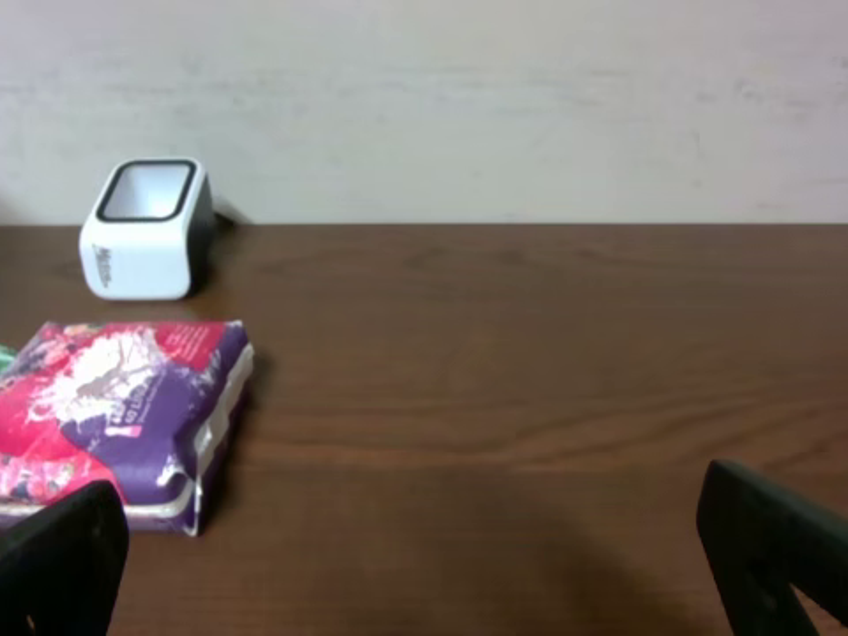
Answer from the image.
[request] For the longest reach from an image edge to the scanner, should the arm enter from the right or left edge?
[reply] right
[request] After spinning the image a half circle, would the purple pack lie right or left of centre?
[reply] right
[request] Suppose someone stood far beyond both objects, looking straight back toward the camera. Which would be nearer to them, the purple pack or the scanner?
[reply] the scanner
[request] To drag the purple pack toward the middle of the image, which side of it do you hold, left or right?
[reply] right
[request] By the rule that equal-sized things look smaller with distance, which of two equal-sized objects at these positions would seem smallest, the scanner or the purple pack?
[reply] the scanner
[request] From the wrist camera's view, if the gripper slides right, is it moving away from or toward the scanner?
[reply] away from
